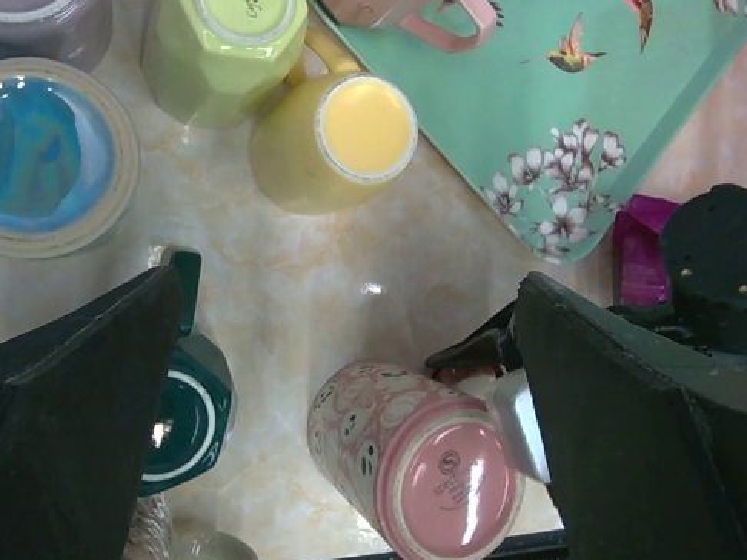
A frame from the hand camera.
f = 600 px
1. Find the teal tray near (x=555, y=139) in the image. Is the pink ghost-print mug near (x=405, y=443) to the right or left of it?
Left.
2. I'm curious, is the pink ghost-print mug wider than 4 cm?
Yes.
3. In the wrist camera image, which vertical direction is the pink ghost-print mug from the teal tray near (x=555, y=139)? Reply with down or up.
Down.
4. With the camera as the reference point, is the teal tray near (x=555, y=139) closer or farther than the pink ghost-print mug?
Farther.
